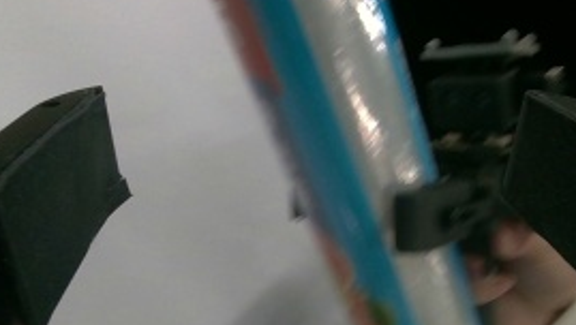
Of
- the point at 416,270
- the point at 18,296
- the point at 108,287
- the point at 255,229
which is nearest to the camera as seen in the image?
the point at 18,296

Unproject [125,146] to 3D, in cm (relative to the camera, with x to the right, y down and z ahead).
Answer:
(-11.8, -1.2, 33.7)

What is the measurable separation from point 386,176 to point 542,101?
8.3cm

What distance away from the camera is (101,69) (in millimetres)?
366

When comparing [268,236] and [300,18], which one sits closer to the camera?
[300,18]

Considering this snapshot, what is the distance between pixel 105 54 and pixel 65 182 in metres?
0.334

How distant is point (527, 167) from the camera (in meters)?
0.091

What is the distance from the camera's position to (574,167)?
0.080 metres

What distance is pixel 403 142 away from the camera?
6.68 inches

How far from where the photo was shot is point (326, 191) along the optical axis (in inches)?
6.66

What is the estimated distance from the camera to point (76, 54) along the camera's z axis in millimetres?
357

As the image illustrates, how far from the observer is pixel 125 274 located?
28.1 centimetres

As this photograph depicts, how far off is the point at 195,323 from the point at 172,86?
211mm

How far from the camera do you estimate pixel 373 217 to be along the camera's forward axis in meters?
0.170

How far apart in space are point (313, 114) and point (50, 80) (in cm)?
24.8

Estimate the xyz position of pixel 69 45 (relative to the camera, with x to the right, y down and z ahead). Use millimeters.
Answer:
(-170, -91, 359)

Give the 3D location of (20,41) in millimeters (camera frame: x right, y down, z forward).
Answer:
(-192, -87, 331)

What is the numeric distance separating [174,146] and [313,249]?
0.486 feet

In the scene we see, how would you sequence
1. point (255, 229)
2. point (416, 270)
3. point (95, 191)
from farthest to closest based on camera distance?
point (255, 229) > point (416, 270) > point (95, 191)

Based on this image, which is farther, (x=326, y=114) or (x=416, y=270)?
(x=416, y=270)

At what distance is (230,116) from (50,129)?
1.208 ft

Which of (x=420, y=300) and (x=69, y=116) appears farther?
(x=420, y=300)

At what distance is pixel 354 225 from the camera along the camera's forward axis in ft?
0.563
